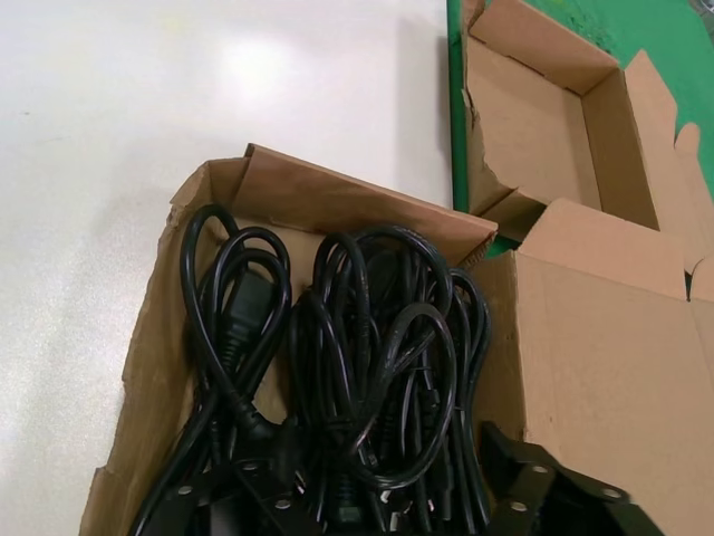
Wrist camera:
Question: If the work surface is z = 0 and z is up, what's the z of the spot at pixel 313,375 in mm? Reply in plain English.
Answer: Its height is 32 mm.

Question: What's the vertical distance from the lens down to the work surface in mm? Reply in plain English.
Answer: The camera is at 261 mm.

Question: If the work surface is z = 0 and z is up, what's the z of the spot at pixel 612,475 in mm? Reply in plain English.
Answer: Its height is 51 mm.

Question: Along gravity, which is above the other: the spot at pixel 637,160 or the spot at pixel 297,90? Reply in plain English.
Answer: It's the spot at pixel 637,160.

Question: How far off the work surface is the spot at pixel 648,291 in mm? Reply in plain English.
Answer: Its height is 57 mm.

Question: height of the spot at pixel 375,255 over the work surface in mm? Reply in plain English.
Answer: It's 46 mm up.

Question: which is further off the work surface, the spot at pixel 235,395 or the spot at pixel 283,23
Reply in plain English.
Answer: It's the spot at pixel 235,395.

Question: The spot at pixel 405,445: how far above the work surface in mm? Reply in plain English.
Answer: Its height is 57 mm.

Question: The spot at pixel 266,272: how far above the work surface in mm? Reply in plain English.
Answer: Its height is 19 mm.

